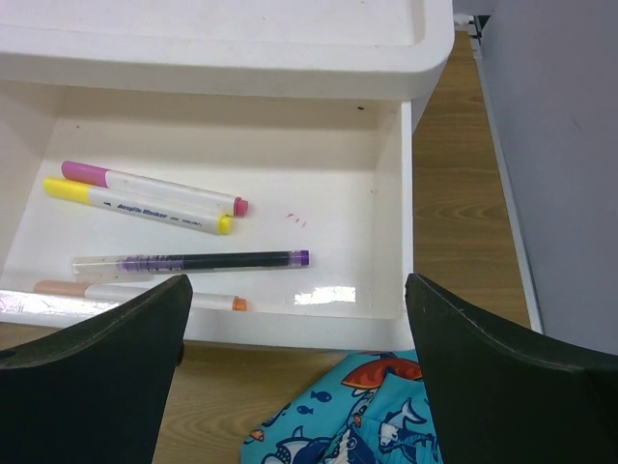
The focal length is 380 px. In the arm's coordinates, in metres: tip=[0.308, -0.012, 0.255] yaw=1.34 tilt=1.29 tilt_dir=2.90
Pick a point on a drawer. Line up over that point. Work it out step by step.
Drawer: at (321, 168)
Spot straight below the gripper: (297, 354)
Error right in the picture ≈ 0.016 m
Error up in the picture ≈ 0.104 m
Picture right, in the arm's axes = (cos(yaw), sin(yaw)) = (cos(1.34), sin(1.34)) = (0.229, 0.973)
Picture up, in the arm's axes = (-sin(yaw), cos(yaw)) = (-0.973, 0.229)
Move = error right × picture right + error up × picture up = 0.016 × (0.229, 0.973) + 0.104 × (-0.973, 0.229) = (-0.098, 0.039) m
Goal = tip + move = (0.308, -0.012) + (-0.098, 0.039) = (0.210, 0.027) m
Length of the move = √((-0.098)² + 0.039²) = 0.105 m
Already lined up (within 0.02 m)? 0.105 ≥ 0.02, so no
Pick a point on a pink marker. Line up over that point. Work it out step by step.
Pink marker: at (230, 205)
Spot straight below the gripper: (297, 354)
Error right in the picture ≈ -0.042 m
Error up in the picture ≈ 0.071 m
Picture right, in the arm's axes = (cos(yaw), sin(yaw)) = (cos(1.34), sin(1.34)) = (0.229, 0.973)
Picture up, in the arm's axes = (-sin(yaw), cos(yaw)) = (-0.973, 0.229)
Move = error right × picture right + error up × picture up = -0.042 × (0.229, 0.973) + 0.071 × (-0.973, 0.229) = (-0.079, -0.025) m
Goal = tip + move = (0.308, -0.012) + (-0.079, -0.025) = (0.229, -0.037) m
Length of the move = √((-0.079)² + (-0.025)²) = 0.083 m
Already lined up (within 0.02 m)? 0.083 ≥ 0.02, so no
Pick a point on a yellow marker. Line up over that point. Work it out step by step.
Yellow marker: at (187, 217)
Spot straight below the gripper: (297, 354)
Error right in the picture ≈ -0.070 m
Error up in the picture ≈ 0.065 m
Picture right, in the arm's axes = (cos(yaw), sin(yaw)) = (cos(1.34), sin(1.34)) = (0.229, 0.973)
Picture up, in the arm's axes = (-sin(yaw), cos(yaw)) = (-0.973, 0.229)
Move = error right × picture right + error up × picture up = -0.070 × (0.229, 0.973) + 0.065 × (-0.973, 0.229) = (-0.079, -0.053) m
Goal = tip + move = (0.308, -0.012) + (-0.079, -0.053) = (0.229, -0.065) m
Length of the move = √((-0.079)² + (-0.053)²) = 0.095 m
Already lined up (within 0.02 m)? 0.095 ≥ 0.02, so no
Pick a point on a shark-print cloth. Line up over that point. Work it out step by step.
Shark-print cloth: at (363, 415)
Spot straight below the gripper: (297, 354)
Error right in the picture ≈ 0.060 m
Error up in the picture ≈ -0.055 m
Picture right, in the arm's axes = (cos(yaw), sin(yaw)) = (cos(1.34), sin(1.34)) = (0.229, 0.973)
Picture up, in the arm's axes = (-sin(yaw), cos(yaw)) = (-0.973, 0.229)
Move = error right × picture right + error up × picture up = 0.060 × (0.229, 0.973) + (-0.055) × (-0.973, 0.229) = (0.067, 0.046) m
Goal = tip + move = (0.308, -0.012) + (0.067, 0.046) = (0.375, 0.034) m
Length of the move = √(0.067² + 0.046²) = 0.081 m
Already lined up (within 0.02 m)? 0.081 ≥ 0.02, so no
